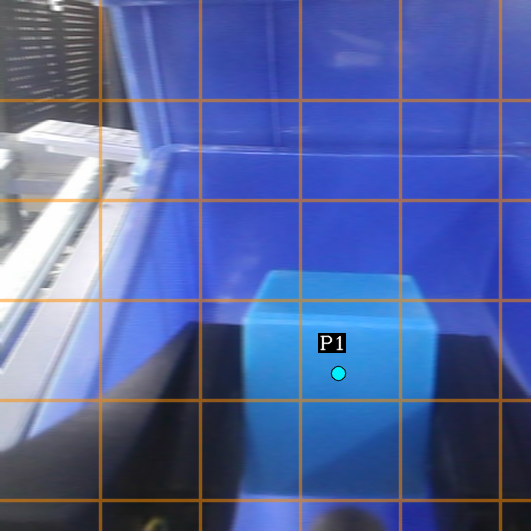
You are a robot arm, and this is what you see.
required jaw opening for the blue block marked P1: 0.034 metres
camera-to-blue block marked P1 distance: 0.103 metres
